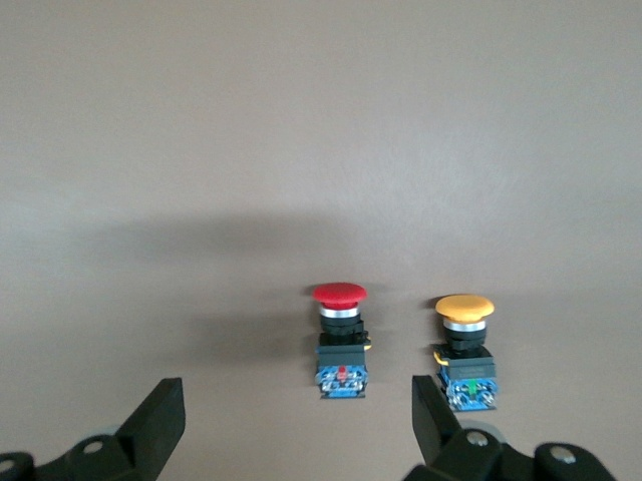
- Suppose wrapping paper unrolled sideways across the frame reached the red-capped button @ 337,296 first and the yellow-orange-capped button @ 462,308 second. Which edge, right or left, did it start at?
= left
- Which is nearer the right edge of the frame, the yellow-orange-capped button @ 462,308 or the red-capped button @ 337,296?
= the yellow-orange-capped button
